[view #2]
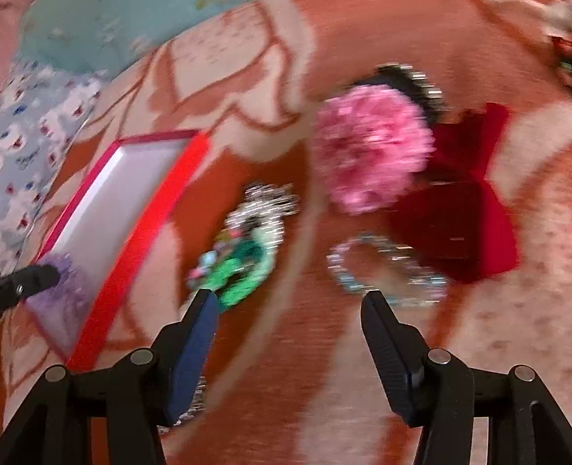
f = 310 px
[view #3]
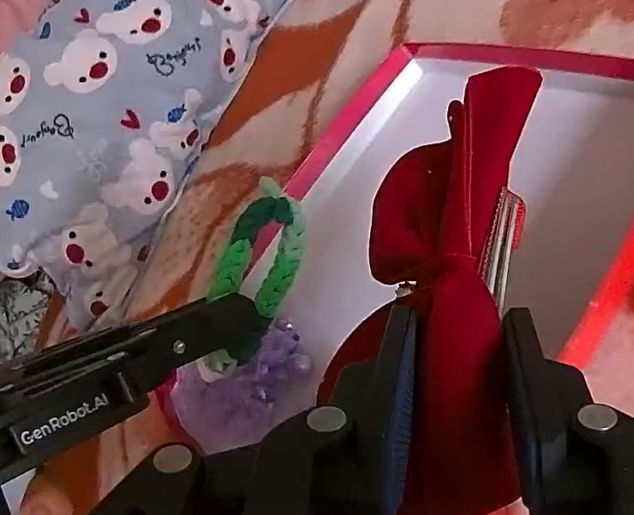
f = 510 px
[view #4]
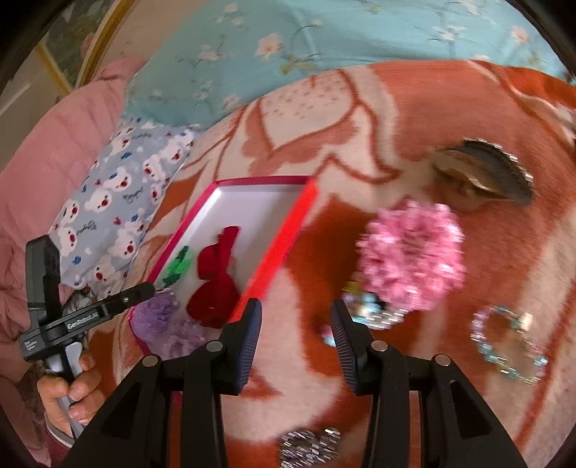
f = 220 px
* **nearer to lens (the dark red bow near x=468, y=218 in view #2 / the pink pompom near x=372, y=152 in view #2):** the dark red bow
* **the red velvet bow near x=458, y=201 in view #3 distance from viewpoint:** 13.2 centimetres
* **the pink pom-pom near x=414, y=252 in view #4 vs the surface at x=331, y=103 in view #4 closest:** the pink pom-pom near x=414, y=252 in view #4
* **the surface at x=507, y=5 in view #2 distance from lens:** 24.0 centimetres
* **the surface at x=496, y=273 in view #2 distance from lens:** 13.1 centimetres
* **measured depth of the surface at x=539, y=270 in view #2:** 12.6 centimetres
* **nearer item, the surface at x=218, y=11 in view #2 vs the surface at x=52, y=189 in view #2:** the surface at x=218, y=11 in view #2
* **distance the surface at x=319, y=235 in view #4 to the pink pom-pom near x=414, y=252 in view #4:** 11.3 centimetres
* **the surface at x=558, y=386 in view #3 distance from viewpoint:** 8.3 centimetres
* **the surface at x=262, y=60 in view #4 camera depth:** 34.1 centimetres
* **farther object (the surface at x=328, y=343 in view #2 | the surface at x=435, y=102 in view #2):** the surface at x=435, y=102 in view #2
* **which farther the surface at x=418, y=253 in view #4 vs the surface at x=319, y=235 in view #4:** the surface at x=319, y=235 in view #4
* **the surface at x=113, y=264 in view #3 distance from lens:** 46.3 centimetres
